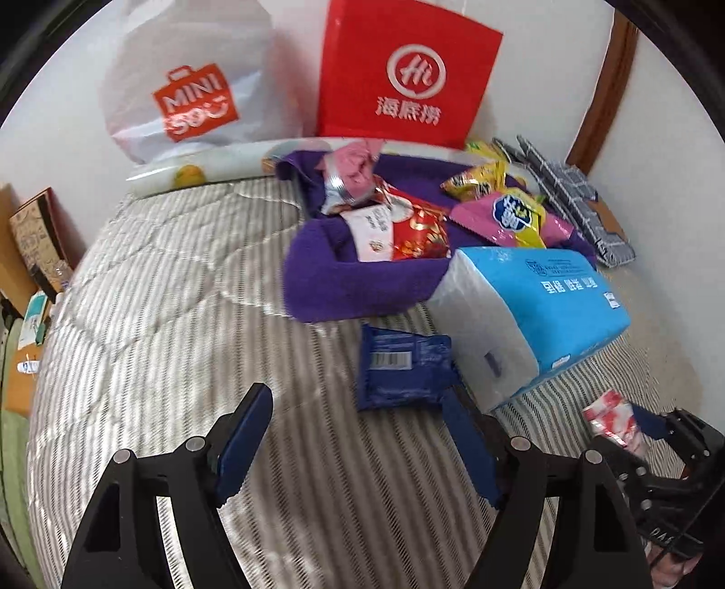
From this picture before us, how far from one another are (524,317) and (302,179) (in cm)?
22.5

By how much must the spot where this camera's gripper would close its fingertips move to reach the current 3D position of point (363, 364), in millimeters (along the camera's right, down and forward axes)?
(3, -8, 18)

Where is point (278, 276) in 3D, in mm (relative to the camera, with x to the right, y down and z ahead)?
(-57, -28, 196)

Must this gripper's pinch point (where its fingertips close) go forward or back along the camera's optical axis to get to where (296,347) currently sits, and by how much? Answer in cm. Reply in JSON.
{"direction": "forward", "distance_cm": 3.1}

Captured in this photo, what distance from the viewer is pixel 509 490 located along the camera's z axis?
0.178ft

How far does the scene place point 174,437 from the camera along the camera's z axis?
4.47 inches

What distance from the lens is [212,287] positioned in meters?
0.182

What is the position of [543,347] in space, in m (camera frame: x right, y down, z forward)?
(0.089, 0.015, 0.112)

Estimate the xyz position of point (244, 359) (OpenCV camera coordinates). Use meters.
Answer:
(-0.065, 0.026, 0.151)

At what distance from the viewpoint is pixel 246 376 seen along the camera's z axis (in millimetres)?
144

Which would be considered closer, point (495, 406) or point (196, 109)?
point (495, 406)

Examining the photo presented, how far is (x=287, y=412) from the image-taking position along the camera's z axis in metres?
0.136

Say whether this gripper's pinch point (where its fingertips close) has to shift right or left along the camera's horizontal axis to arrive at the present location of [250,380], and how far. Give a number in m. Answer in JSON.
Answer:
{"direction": "left", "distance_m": 0.059}

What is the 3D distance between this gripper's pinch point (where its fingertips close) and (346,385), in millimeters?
21

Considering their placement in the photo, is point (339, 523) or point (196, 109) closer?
point (339, 523)

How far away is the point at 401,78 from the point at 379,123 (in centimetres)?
7.8

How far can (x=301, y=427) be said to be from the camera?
0.131 metres

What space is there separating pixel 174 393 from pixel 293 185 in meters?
0.251

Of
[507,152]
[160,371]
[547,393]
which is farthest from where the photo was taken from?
[507,152]

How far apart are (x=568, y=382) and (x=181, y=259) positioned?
328 millimetres

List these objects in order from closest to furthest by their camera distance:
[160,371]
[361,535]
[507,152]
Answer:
[361,535] < [160,371] < [507,152]

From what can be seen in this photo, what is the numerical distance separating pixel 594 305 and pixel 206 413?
249 millimetres

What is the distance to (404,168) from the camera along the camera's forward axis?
312mm

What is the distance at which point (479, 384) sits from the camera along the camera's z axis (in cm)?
14.8

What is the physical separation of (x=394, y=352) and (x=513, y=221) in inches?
6.92

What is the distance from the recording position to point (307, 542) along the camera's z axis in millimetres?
94
